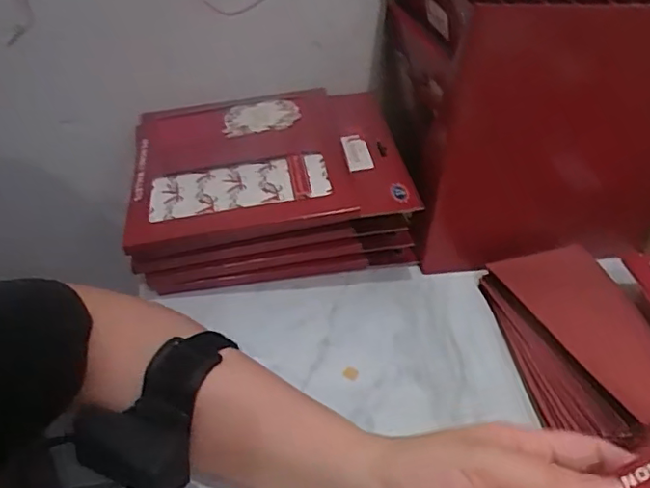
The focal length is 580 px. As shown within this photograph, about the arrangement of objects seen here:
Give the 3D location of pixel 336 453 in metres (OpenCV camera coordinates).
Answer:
(0.006, 0.111, 0.308)

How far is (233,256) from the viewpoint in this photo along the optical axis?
1.589 ft

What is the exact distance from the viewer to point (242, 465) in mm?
337

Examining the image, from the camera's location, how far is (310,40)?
570mm

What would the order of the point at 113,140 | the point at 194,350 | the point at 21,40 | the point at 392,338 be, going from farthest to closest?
the point at 113,140 → the point at 21,40 → the point at 392,338 → the point at 194,350

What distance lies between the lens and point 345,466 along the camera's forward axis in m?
0.30

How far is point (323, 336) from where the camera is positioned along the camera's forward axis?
472 mm

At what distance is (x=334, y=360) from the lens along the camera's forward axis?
1.478 feet

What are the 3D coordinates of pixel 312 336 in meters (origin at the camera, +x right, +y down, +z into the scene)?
(-0.010, 0.074, 0.470)

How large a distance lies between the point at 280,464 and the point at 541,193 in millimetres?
377

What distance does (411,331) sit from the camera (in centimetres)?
47.8

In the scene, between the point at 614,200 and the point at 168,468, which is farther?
the point at 614,200

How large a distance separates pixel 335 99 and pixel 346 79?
0.03m

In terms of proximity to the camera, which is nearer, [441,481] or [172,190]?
[441,481]

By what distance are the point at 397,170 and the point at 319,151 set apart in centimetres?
7.1

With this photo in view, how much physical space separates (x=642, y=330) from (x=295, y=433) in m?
0.32

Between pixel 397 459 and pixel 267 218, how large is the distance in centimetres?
22.2

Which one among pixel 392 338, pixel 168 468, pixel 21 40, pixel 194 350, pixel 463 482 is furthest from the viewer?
pixel 21 40

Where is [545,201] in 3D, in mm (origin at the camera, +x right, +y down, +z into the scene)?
(215, -42, 569)

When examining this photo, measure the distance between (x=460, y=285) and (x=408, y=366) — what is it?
111 mm

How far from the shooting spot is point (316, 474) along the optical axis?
12.30 inches

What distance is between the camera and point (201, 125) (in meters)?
0.55

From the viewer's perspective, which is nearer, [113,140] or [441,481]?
[441,481]
